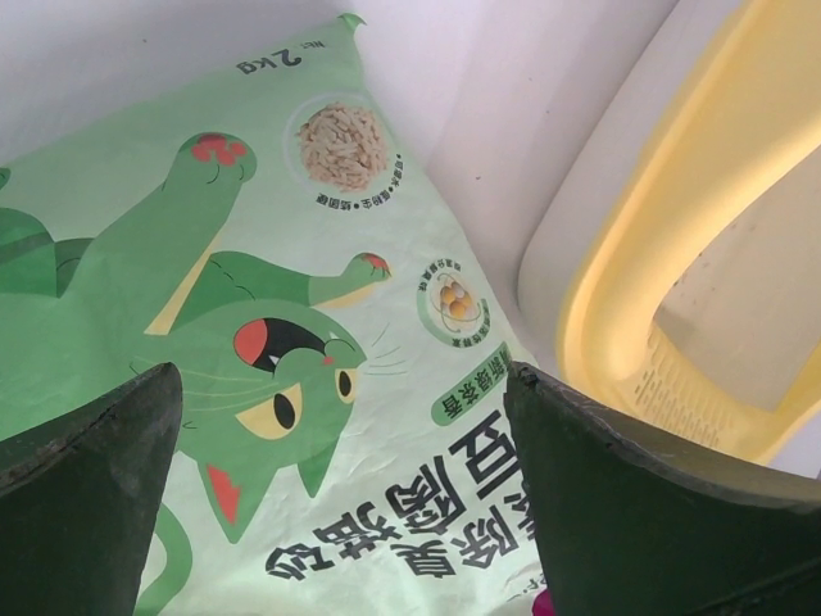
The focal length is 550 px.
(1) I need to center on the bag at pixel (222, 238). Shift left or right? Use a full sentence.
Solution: Aligning the TCP with the bag at pixel (222, 238) requires a shift to the left.
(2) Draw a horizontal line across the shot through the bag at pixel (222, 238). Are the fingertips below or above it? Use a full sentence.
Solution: In the shot, the fingertips are below the bag at pixel (222, 238).
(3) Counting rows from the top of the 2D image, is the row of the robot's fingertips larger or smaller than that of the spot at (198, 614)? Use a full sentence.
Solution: The row number is smaller for the robot's fingertips.
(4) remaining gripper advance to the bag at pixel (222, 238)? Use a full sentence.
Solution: Projected onto the approach axis, the distance from the fingertips to the bag at pixel (222, 238) comes to 7.1 cm.
